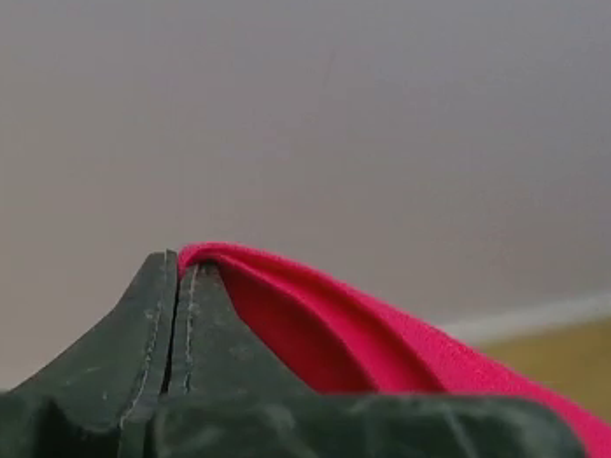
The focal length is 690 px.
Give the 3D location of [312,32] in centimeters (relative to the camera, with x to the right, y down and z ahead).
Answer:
(0.4, -13.7, 47.4)

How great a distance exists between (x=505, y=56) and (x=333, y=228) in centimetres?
19.9

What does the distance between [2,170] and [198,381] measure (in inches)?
15.89

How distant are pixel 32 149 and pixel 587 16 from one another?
0.452 m

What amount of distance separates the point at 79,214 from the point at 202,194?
0.095 metres

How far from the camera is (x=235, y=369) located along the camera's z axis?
8.6 cm

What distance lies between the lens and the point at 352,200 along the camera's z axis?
60.2cm

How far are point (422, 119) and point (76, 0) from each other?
302 millimetres

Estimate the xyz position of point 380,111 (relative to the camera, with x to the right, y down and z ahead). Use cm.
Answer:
(5.8, -9.4, 55.0)

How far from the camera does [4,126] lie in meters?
0.415

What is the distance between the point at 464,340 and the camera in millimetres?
783

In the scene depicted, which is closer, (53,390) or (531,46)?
(53,390)

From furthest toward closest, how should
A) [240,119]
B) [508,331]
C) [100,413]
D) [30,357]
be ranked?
[508,331] → [30,357] → [240,119] → [100,413]

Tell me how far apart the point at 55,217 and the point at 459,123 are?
0.342m

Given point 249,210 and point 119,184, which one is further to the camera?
point 249,210

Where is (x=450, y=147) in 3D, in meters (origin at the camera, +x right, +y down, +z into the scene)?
(0.124, -0.071, 0.612)

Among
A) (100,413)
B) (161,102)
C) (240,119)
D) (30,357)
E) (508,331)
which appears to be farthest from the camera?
(508,331)

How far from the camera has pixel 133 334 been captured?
9.7cm

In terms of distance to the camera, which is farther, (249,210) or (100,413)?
(249,210)

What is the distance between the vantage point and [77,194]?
18.60 inches

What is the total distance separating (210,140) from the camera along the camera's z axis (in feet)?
1.623

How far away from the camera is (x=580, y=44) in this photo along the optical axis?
600 millimetres

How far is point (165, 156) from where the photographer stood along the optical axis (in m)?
0.486
